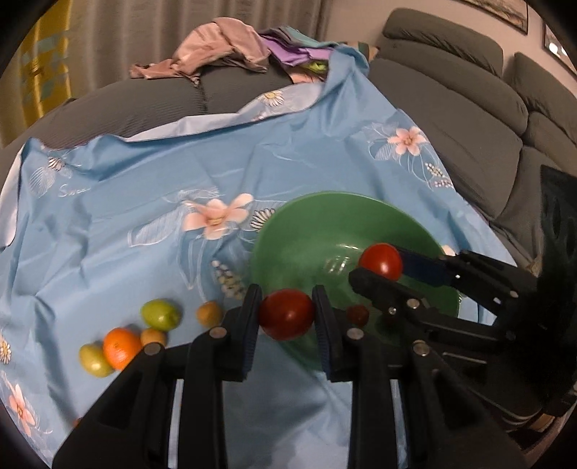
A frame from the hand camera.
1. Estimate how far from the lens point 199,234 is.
about 0.25 m
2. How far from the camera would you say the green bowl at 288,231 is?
about 0.24 m
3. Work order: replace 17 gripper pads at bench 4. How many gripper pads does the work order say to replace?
17 gripper pads
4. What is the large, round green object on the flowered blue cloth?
It is a green bowl.
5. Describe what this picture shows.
A black gripper holds a round red object near a green bowl on a blue floral cloth, with several fruit-like items to the left and dark grey seating behind.
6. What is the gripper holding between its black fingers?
A round red tomato-like object
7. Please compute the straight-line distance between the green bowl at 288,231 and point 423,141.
about 0.52 m
